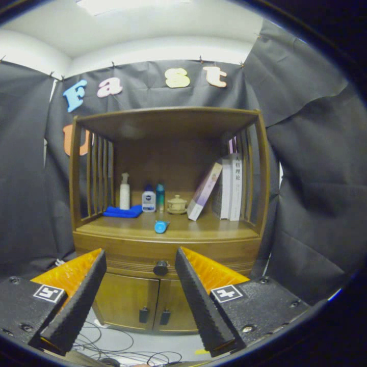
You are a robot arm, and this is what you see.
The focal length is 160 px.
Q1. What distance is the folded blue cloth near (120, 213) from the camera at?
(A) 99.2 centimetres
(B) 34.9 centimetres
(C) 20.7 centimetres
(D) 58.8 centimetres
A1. (D) 58.8 centimetres

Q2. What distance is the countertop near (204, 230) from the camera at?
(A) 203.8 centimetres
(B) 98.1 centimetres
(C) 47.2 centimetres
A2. (C) 47.2 centimetres

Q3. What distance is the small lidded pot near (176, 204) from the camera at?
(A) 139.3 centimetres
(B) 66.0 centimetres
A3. (B) 66.0 centimetres

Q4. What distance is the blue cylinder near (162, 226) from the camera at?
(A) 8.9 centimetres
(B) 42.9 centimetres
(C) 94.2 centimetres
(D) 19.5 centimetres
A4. (B) 42.9 centimetres

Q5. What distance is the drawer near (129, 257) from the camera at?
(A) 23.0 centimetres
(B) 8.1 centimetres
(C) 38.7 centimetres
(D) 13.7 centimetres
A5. (C) 38.7 centimetres

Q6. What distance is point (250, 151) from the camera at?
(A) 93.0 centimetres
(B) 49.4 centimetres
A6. (B) 49.4 centimetres

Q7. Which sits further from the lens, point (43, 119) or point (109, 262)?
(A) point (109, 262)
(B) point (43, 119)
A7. (B) point (43, 119)

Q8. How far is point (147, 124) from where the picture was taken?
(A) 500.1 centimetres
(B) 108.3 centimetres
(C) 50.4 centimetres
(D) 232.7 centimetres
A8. (C) 50.4 centimetres

